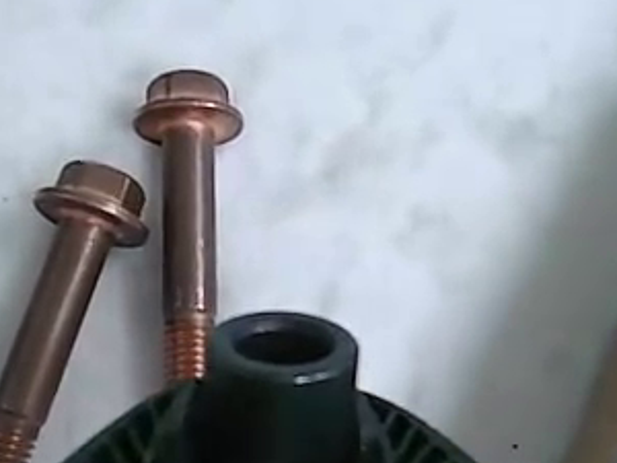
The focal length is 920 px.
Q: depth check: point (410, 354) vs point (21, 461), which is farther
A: Point (410, 354)
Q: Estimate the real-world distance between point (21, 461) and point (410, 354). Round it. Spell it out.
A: Three inches
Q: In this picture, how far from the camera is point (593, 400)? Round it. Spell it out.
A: Eight inches
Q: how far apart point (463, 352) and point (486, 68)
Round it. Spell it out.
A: Three inches
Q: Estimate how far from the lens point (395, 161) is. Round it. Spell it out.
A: Eight inches
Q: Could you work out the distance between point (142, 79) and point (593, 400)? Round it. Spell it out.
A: Five inches
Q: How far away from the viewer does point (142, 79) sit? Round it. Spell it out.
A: Eight inches
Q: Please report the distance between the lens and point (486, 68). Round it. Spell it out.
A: Nine inches
